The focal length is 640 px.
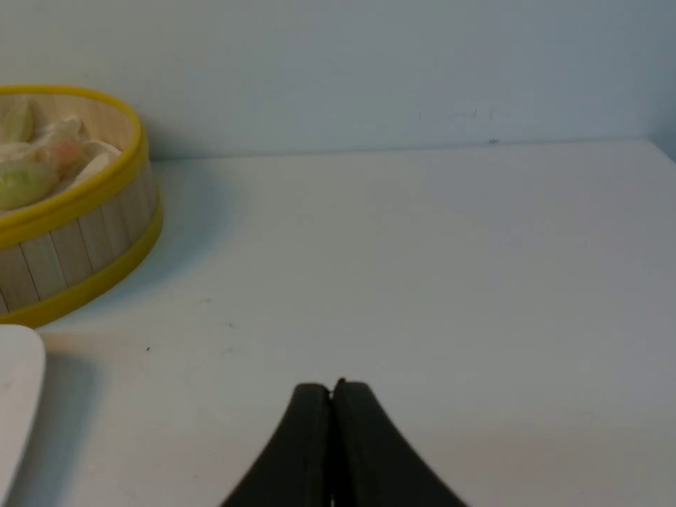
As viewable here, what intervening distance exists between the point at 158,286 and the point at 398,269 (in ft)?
0.50

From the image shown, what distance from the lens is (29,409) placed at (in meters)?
0.29

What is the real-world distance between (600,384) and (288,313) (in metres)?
0.17

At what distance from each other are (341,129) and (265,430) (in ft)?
1.03

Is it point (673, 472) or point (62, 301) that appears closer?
point (673, 472)

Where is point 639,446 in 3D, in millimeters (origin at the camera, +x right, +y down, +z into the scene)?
(130, 84, 283)

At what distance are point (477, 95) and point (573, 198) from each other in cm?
12.0

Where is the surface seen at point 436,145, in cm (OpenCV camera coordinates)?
(8.5, -9.3, 55.4)

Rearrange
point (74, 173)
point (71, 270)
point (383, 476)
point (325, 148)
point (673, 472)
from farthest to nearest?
point (325, 148) → point (74, 173) → point (71, 270) → point (673, 472) → point (383, 476)

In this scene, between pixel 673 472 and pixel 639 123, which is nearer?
pixel 673 472

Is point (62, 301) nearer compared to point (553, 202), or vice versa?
point (62, 301)

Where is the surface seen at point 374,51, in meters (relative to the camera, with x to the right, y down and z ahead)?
(0.028, -0.159, 0.507)

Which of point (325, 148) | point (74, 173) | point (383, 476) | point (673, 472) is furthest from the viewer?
point (325, 148)

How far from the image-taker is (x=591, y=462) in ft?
0.91

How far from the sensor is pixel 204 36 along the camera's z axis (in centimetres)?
49.9

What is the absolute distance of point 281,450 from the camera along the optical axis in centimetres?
8.9

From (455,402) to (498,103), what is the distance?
30.7 cm

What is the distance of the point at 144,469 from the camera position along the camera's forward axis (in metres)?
0.28

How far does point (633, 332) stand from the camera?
1.132 ft

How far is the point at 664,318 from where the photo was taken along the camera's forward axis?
0.35 m

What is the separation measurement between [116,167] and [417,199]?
8.49 inches

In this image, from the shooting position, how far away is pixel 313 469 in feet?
0.28

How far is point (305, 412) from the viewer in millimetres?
100
